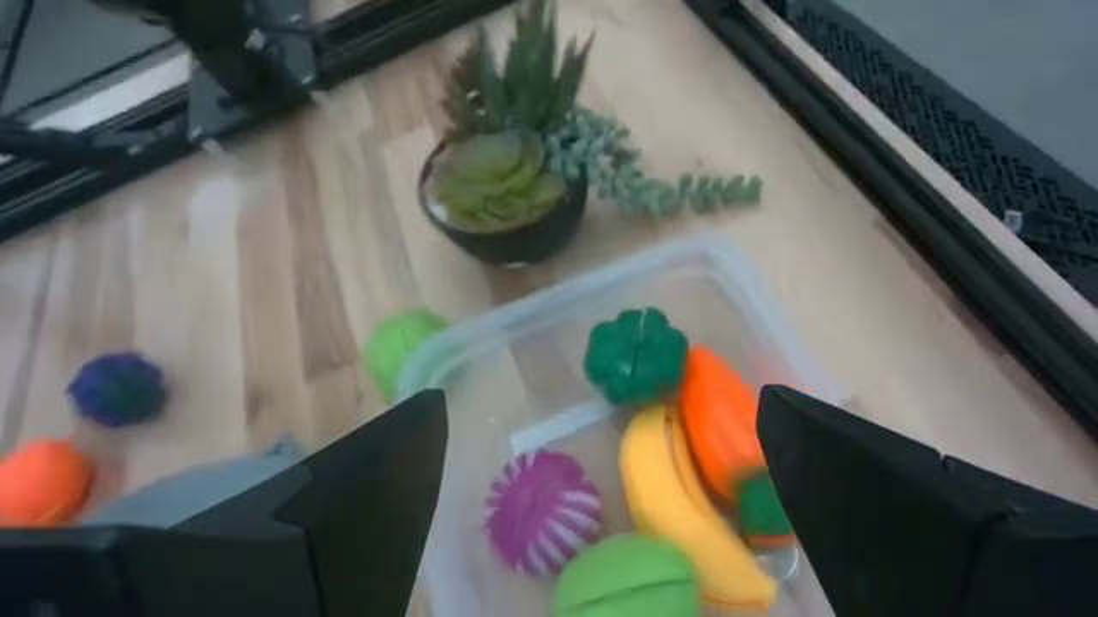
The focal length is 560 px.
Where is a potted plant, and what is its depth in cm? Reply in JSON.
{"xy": [532, 148], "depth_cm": 29.7}
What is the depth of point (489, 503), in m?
0.252
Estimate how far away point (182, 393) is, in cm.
37.6
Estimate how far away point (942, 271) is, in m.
0.288
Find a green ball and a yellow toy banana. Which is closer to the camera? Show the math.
Green ball: at (630, 576), depth ≈ 20.4 cm
Yellow toy banana: at (676, 515), depth ≈ 23.3 cm
Comparison: 20.4 < 23.3
Closer: green ball
